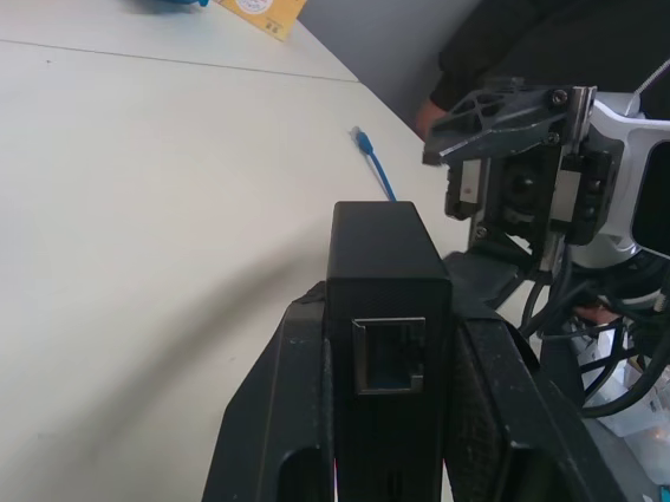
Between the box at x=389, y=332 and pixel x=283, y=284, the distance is 19.9 centimeters.
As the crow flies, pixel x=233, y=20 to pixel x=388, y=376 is 58.1 centimeters.
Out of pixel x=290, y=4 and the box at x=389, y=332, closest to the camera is the box at x=389, y=332.
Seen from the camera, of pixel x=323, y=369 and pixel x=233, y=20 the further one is pixel x=233, y=20.
